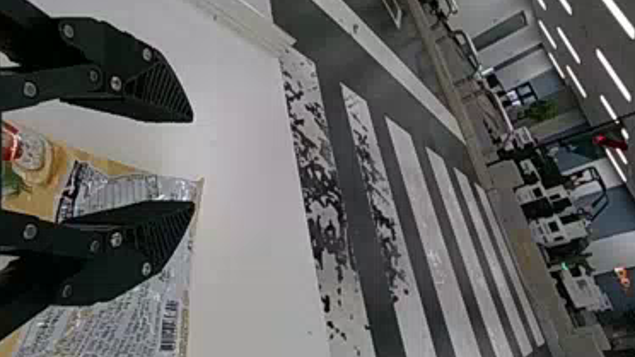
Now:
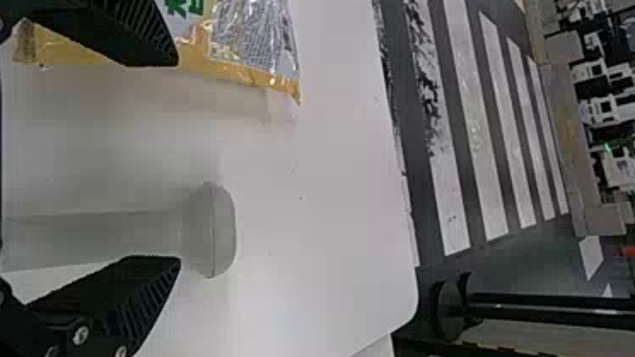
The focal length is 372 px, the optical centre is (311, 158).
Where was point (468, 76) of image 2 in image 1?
[423, 208]
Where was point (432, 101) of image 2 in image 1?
[390, 239]
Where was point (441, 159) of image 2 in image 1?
[406, 303]
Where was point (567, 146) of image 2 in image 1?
[527, 268]
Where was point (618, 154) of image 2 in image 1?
[576, 273]
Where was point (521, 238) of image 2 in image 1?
out of view
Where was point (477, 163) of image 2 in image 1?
[443, 301]
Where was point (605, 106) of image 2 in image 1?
[552, 226]
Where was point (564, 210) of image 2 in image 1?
[540, 342]
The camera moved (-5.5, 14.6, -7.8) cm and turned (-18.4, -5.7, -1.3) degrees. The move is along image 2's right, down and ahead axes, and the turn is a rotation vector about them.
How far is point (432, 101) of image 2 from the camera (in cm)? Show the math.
Same point in image 1: (390, 239)
Lens distortion: small
Corrected for the turn = (390, 239) rotated by (18.4, 5.7, 1.3) degrees = (428, 121)
Shift in y = 121 - 101 = 20 px
Pixels from centre = 121 - 158 = -37 px
Depth = (focal length × move down - pixels from centre × move ahead) / shift = (372 × 14.6 - (-37) × (-7.8)) / 20 = (5431.2 - 288.6) / 20 = 5142.6 / 20 = 257.1 cm
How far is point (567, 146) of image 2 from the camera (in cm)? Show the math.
Same point in image 1: (527, 268)
Lens distortion: small
Corrected for the turn = (527, 268) rotated by (18.4, 5.7, 1.3) degrees = (567, 154)
Shift in y = 154 - 146 = 8 px, too small to triangulate
Depth by eye ≈ 579.0 cm
